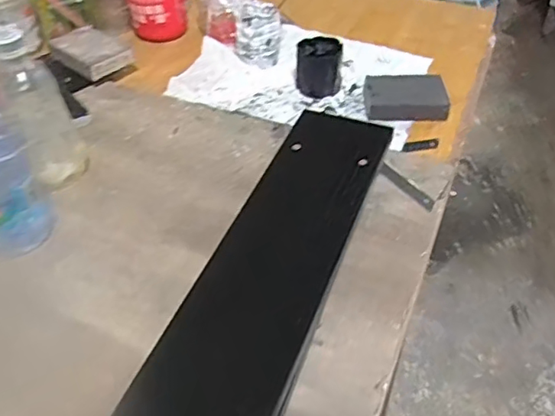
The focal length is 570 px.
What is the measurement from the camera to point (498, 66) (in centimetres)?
225.6

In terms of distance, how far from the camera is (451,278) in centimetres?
153.8

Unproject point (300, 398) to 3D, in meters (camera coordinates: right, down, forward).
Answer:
(0.017, 0.146, 0.436)

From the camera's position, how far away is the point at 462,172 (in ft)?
6.117

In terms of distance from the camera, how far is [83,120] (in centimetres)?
68.4

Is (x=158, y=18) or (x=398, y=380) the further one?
(x=398, y=380)

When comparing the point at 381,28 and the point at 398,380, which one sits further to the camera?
the point at 398,380

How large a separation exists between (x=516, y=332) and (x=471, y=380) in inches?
7.94

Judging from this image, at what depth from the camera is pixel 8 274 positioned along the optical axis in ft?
1.746

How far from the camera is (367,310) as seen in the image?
49.1 cm

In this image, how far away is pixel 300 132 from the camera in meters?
0.571

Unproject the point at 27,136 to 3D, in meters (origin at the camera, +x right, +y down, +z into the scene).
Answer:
(-0.252, -0.072, 0.570)

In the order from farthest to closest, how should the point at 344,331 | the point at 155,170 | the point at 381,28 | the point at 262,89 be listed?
the point at 381,28
the point at 262,89
the point at 155,170
the point at 344,331

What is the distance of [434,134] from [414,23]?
1.020 ft

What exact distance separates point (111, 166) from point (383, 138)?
0.302 meters

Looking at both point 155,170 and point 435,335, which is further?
point 435,335

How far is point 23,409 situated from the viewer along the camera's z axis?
427 millimetres

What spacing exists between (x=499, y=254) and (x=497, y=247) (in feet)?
0.074

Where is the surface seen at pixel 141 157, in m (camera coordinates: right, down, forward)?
(-0.156, -0.059, 0.653)

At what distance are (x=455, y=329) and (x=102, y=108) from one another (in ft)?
3.597

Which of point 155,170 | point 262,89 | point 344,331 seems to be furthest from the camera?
point 262,89

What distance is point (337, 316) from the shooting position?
19.27 inches

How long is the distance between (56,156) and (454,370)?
1122mm
